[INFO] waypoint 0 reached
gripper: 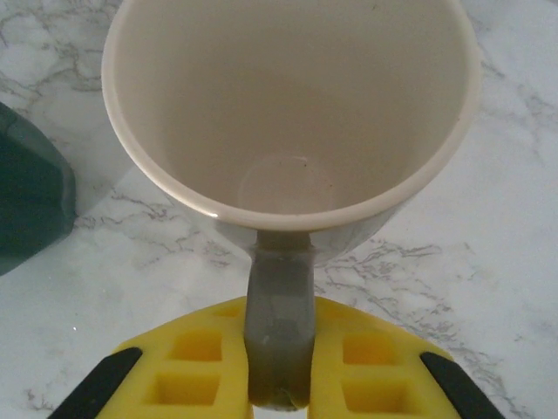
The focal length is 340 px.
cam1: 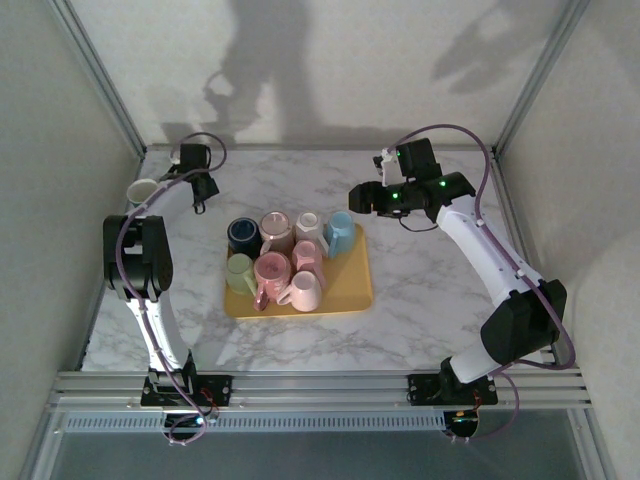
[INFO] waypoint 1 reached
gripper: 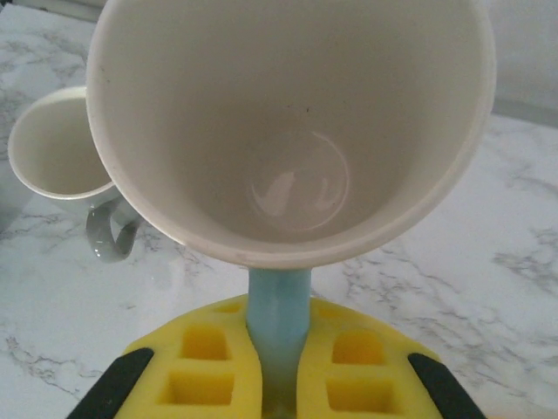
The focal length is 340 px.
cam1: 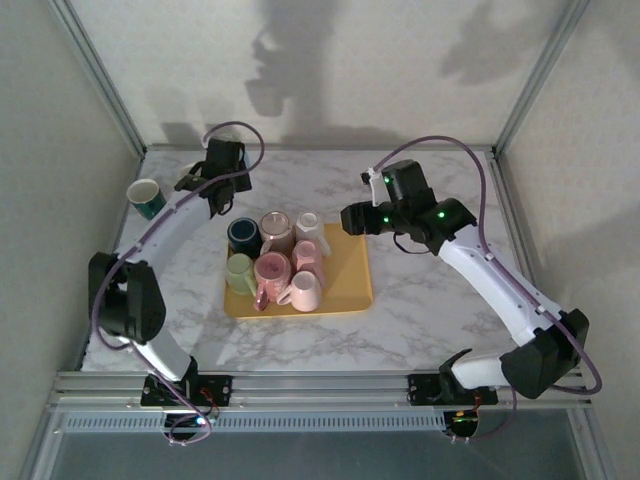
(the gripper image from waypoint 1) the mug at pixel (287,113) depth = 12.3 cm.
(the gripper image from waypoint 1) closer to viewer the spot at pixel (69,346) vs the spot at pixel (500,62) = The spot at pixel (69,346).
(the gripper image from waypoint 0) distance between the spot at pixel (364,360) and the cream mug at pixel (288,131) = 9.4 cm.
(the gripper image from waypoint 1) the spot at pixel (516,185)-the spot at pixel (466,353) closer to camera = The spot at pixel (466,353).
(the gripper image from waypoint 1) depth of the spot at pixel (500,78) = 37.2 cm.
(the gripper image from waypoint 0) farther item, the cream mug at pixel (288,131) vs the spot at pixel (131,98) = The cream mug at pixel (288,131).
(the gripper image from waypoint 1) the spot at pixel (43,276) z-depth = 27.8 cm.
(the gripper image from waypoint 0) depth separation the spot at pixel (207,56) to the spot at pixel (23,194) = 2.7 cm.
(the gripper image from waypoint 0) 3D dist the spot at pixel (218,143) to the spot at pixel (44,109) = 12.9 cm.
